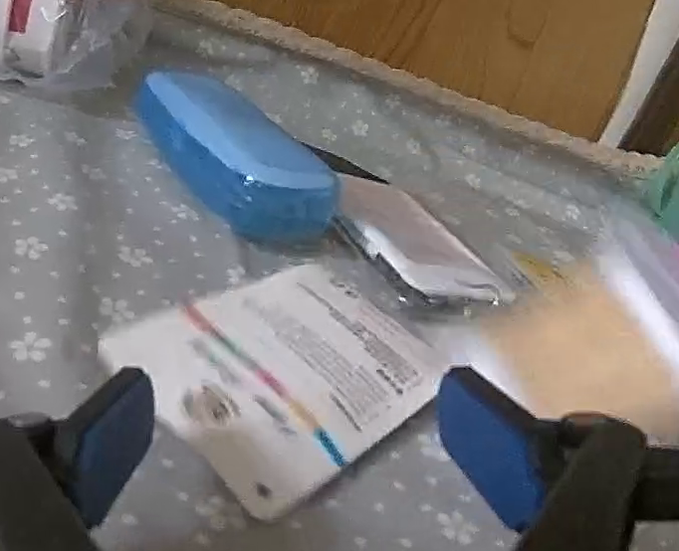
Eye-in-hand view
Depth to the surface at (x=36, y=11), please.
~33.6 cm

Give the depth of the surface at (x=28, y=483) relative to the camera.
~8.0 cm

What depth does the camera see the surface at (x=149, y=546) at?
~15.7 cm

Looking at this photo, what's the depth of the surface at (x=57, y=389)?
~18.6 cm

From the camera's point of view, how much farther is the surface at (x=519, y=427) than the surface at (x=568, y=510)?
~3.5 cm

